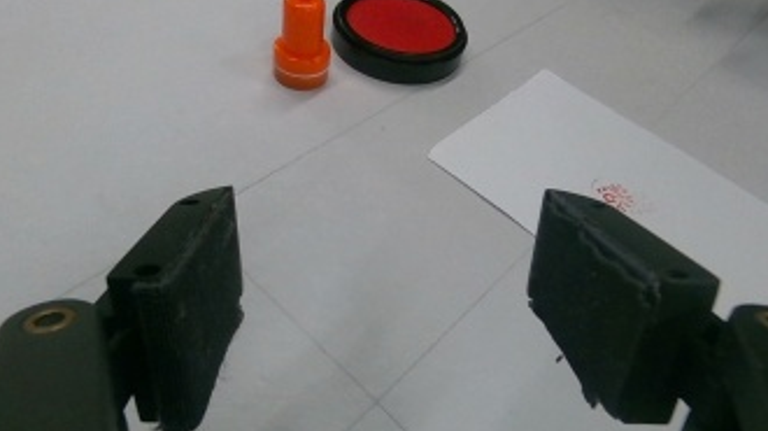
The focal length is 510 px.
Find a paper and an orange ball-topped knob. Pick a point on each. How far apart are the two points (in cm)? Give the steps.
Paper: at (550, 140), depth ≈ 23.4 cm
Orange ball-topped knob: at (301, 45), depth ≈ 21.9 cm
Difference across the image ≈ 12.0 cm
Depth difference = 23.4 - 21.9 = 1.5 cm
Straight-line distance = sqrt(difference across the image^2 + depth difference^2) = sqrt(12.0^2 + 1.5^2) = 12.1 cm
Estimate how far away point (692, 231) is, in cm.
21.3
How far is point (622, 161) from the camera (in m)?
0.232
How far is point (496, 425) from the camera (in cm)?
15.3
